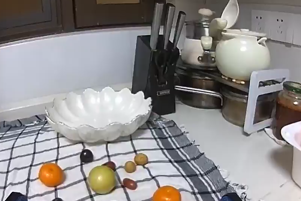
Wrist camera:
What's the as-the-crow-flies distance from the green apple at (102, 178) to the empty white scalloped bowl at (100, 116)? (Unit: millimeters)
Straight line: 328 millimeters.
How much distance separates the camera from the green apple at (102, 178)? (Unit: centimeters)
It's about 37.5 centimeters away.
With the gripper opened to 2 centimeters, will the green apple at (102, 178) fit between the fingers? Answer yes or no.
no
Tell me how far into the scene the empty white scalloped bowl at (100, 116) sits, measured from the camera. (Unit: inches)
Depth: 26.8 inches.
